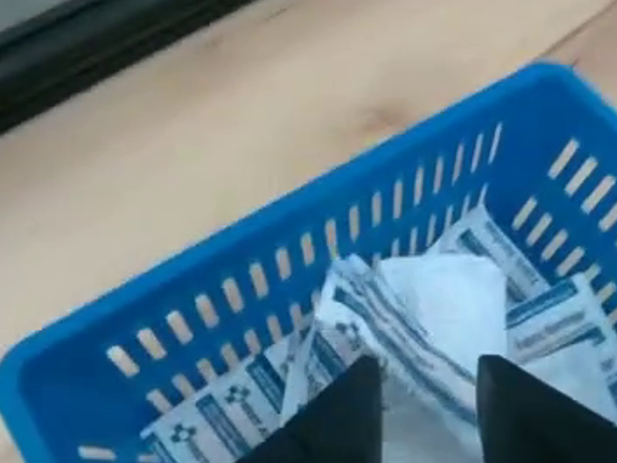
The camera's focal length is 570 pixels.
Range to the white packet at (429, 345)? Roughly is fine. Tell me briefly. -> The range from the camera to the white packet at (429, 345) is 5 inches.
